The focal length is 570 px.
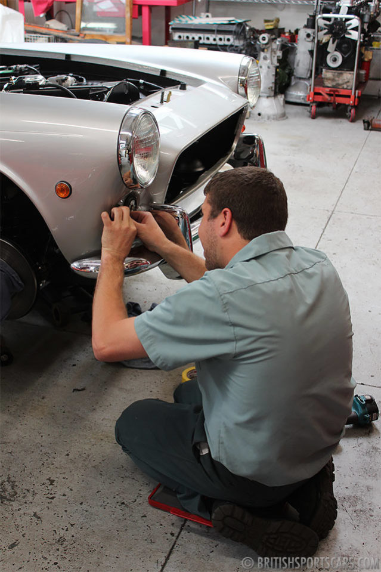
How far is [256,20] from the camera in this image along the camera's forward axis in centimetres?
751

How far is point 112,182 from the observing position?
6.00 ft

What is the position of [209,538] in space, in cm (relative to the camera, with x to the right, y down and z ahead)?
(5, 72, 162)

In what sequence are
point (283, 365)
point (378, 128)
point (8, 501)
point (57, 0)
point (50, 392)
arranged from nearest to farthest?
point (283, 365) → point (8, 501) → point (50, 392) → point (378, 128) → point (57, 0)

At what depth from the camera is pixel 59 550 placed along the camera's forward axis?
5.12 ft

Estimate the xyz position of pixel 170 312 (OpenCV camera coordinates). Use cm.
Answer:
(-5, 6, 134)

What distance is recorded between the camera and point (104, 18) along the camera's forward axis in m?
6.69

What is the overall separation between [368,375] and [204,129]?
3.85 ft

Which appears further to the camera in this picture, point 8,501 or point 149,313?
point 8,501

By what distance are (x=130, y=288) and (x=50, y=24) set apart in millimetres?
5392

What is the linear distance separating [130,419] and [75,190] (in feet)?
2.47

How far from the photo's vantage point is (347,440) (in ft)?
6.49

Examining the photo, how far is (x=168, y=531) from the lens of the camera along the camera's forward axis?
1629 millimetres

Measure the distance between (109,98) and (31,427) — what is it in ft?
4.43

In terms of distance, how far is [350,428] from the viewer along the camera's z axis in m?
2.03

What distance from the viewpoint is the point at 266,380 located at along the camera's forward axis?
133 cm

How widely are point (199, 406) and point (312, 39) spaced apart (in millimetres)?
5535

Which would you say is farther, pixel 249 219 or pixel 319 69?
pixel 319 69

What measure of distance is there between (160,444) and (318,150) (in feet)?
13.2

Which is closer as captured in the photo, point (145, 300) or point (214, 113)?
point (214, 113)

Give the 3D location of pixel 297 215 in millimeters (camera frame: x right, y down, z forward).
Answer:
(705, -462, 3721)

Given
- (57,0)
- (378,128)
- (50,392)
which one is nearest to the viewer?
(50,392)

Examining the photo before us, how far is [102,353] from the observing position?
57.9 inches
